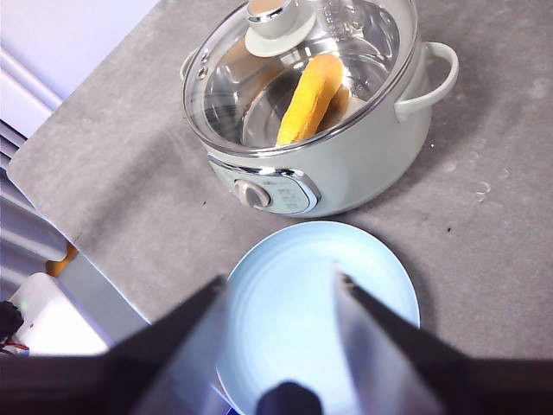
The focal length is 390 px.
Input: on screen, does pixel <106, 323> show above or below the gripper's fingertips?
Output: Below.
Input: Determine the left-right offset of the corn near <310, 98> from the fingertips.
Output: Right: 1.2 inches.
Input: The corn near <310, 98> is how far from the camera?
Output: 16.2 inches.
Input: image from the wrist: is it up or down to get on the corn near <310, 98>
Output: Up.
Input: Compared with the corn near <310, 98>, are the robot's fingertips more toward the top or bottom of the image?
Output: Bottom.
